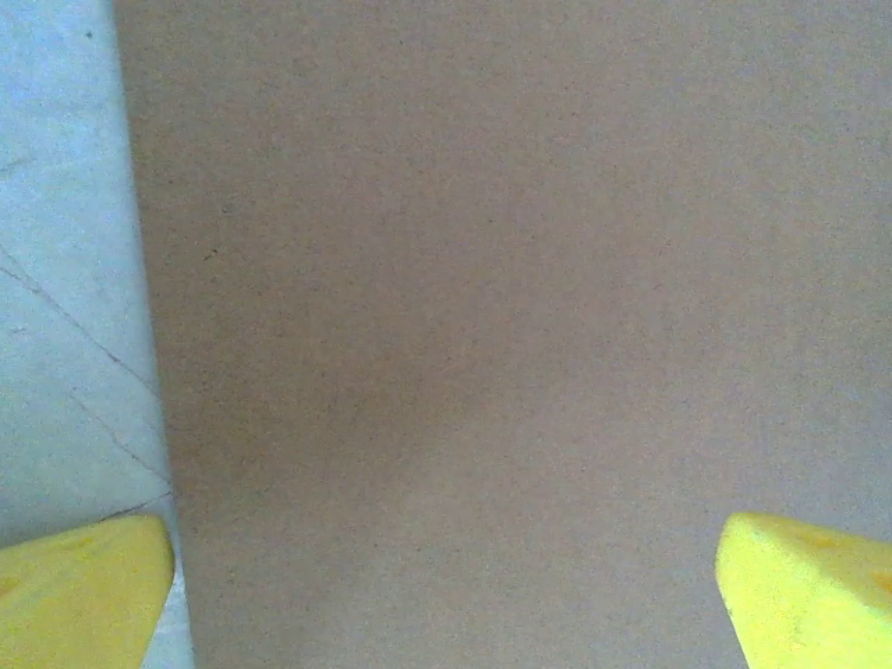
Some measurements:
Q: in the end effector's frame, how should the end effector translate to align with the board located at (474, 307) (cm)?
right 0.6 cm, up 3.0 cm
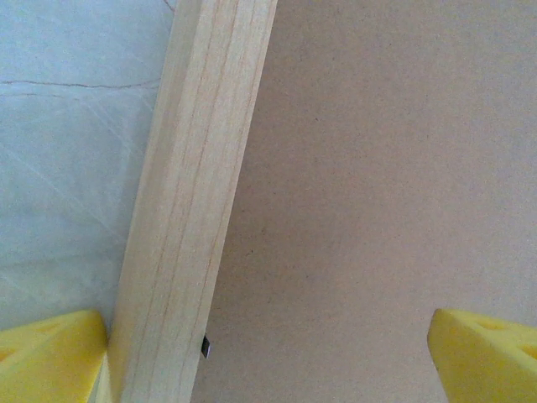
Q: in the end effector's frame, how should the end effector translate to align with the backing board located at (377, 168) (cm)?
right 4.9 cm, up 2.3 cm
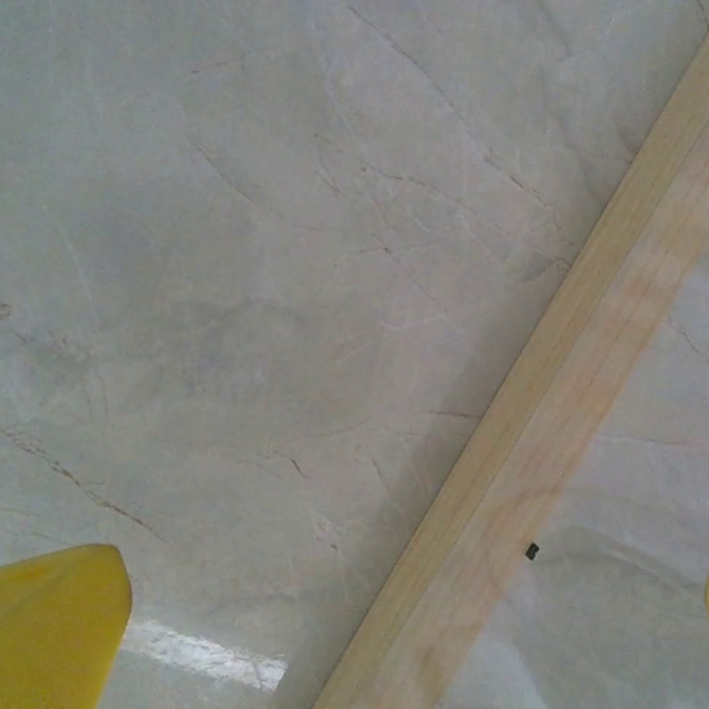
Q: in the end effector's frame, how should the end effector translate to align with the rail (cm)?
right 4.9 cm, up 0.9 cm
